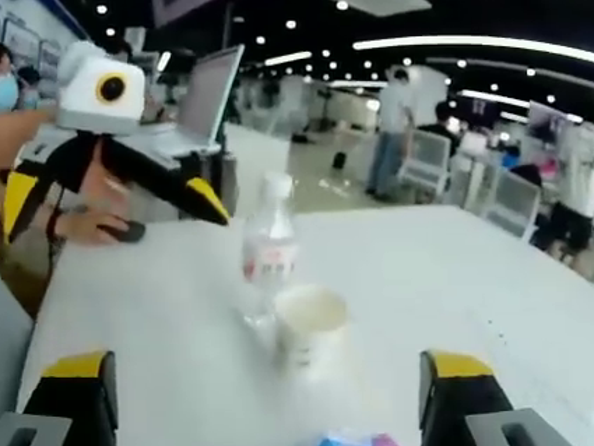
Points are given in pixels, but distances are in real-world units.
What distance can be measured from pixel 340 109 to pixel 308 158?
118.4cm

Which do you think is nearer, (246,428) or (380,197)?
(246,428)

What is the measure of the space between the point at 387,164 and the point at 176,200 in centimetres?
366.3

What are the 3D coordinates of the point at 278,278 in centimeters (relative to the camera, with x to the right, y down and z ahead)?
(-1.9, 5.8, 30.7)

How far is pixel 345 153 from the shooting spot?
5.139 m

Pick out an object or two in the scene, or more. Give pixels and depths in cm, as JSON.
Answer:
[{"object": "mouse", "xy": [129, 234], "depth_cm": 45.6}, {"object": "laptop", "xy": [210, 99], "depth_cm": 66.0}, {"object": "table", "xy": [482, 302], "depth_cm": 43.6}, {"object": "cup", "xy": [310, 323], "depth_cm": 24.6}]

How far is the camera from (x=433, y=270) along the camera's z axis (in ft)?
1.731

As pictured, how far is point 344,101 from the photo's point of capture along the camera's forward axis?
17.490 ft

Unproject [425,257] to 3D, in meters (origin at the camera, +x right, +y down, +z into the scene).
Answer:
(0.269, 0.071, 0.576)

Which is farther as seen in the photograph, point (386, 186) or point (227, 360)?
point (386, 186)

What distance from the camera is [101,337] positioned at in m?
0.262

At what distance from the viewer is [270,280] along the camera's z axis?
304 millimetres

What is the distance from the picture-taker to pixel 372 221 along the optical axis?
740 millimetres

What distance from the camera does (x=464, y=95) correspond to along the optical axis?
281.6 cm

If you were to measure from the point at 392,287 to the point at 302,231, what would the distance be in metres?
0.235

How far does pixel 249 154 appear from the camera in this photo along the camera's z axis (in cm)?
200.5

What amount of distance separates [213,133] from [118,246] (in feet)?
1.051

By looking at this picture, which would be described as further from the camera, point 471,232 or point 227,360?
point 471,232
